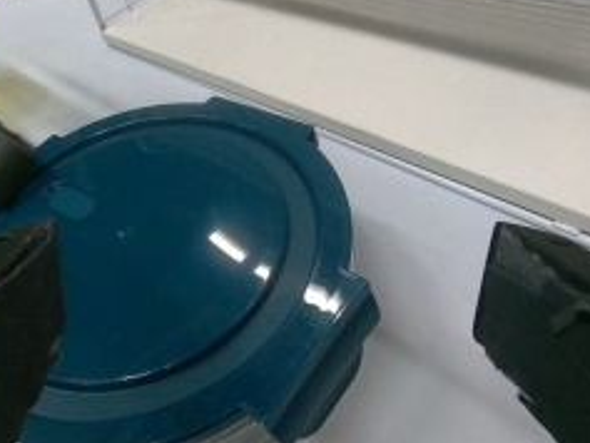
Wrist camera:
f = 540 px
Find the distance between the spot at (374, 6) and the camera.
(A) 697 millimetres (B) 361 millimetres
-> B
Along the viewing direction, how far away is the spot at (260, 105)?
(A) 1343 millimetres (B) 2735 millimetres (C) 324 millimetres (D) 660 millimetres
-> C
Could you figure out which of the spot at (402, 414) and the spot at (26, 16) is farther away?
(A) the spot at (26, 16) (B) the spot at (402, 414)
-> A
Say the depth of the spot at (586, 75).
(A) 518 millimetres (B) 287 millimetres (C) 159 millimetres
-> B
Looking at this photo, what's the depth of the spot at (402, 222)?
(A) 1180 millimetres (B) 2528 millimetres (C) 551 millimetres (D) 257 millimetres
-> D
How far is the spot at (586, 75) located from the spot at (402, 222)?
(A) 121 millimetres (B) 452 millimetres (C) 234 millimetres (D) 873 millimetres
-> A
